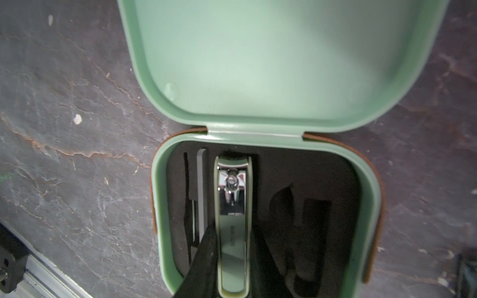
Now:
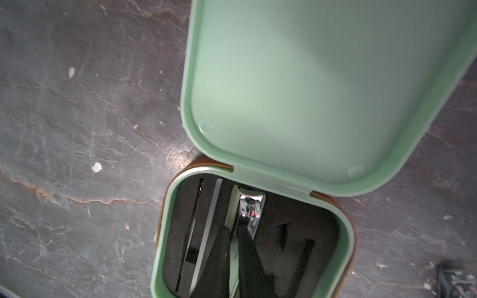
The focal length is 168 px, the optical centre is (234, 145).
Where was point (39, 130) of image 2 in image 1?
[29, 81]
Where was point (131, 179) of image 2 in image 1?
[107, 132]
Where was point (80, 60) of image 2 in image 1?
[56, 7]
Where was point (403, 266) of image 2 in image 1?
[409, 251]
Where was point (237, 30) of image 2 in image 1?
out of view
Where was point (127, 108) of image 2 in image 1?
[99, 55]
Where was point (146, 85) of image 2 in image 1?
[115, 28]
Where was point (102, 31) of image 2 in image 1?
out of view
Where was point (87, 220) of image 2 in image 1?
[73, 173]
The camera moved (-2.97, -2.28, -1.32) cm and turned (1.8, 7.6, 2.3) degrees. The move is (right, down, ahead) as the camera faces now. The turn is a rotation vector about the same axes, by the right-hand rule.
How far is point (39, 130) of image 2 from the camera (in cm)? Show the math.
In image 1: (29, 81)
Lens distortion: small, but non-square pixels can throw off triangulation
Depth ≈ 11.2 cm
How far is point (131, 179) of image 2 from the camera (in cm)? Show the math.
In image 1: (107, 132)
Lens distortion: small
Without the rotation = (107, 132) rotated by (-1.8, -7.6, -2.3) degrees = (68, 142)
Disparity in x = 68 − 131 = -63 px
Pixels from centre = 68 − 234 = -166 px
Depth = (focal length × move right − pixels from centre × move ahead) ÷ disparity = (168 × (-2.97) − (-166) × (-1.32)) ÷ (-63) = (-498.96 − 219.12) ÷ (-63) = -718.08 ÷ (-63) = 11.4 cm
